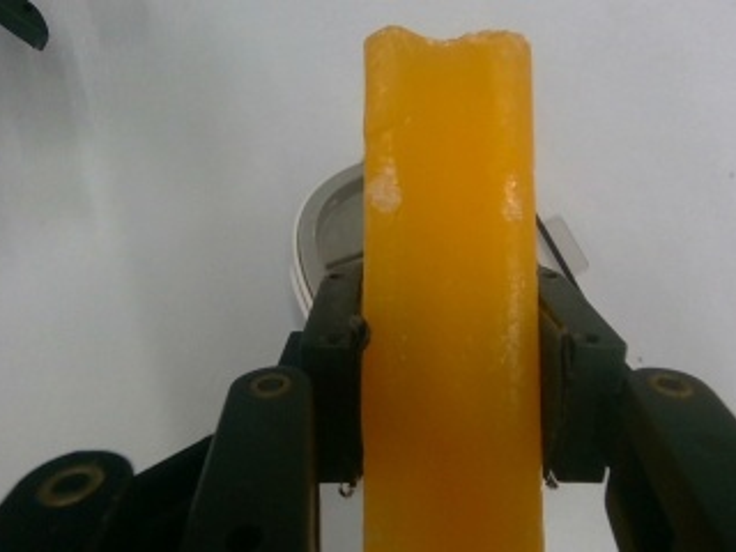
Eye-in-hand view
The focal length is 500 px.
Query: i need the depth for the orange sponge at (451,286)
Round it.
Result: From where the picture was taken, the orange sponge at (451,286) is about 8 cm away.
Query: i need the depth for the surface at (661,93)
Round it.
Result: From where the picture was taken, the surface at (661,93) is about 23 cm away.
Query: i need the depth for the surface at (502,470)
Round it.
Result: From where the picture was taken, the surface at (502,470) is about 8 cm away.
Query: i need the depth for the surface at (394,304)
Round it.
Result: From where the picture was taken, the surface at (394,304) is about 8 cm away.
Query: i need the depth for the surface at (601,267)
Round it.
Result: From where the picture was taken, the surface at (601,267) is about 22 cm away.
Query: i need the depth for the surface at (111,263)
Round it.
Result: From where the picture was taken, the surface at (111,263) is about 23 cm away.
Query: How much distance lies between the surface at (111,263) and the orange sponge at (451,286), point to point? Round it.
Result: Taking depth into account, the surface at (111,263) and the orange sponge at (451,286) are 20 cm apart.
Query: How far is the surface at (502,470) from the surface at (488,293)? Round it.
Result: The surface at (502,470) and the surface at (488,293) sit about 3 cm from each other.
